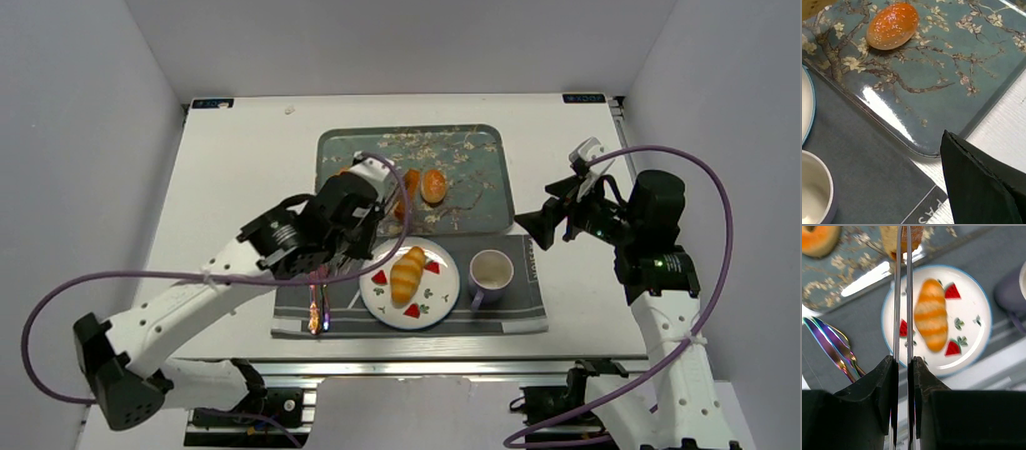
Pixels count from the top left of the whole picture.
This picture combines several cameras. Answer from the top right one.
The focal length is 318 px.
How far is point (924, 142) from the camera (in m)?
0.404
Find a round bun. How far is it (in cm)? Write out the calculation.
Pixel: (892, 25)
Edges: (867, 42), (917, 12)
Apparent size = sqrt((917 - 867)**2 + (42 - 12)**2) = 58 px
Real size ~ 8.1 cm
Depth = focal length * real size / apparent size = 318 * 8.1 / 58 = 44.4 cm
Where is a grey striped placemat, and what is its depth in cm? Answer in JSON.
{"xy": [869, 180], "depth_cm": 38.1}
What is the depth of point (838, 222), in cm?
36.4
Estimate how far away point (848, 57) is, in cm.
45.5
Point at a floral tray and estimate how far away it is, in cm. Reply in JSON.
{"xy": [974, 59], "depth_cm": 45.3}
